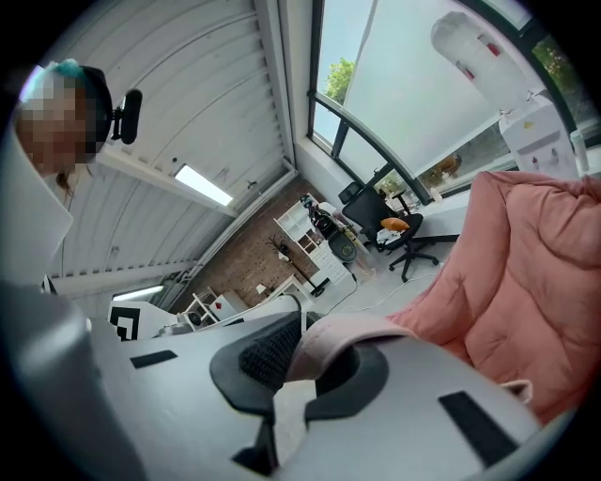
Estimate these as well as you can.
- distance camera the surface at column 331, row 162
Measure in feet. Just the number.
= 8.0
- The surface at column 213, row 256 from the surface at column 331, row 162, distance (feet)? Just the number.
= 12.2
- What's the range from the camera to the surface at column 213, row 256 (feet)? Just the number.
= 11.7
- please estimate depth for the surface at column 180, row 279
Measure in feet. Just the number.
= 10.3
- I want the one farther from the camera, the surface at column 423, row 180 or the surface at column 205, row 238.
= surface at column 205, row 238
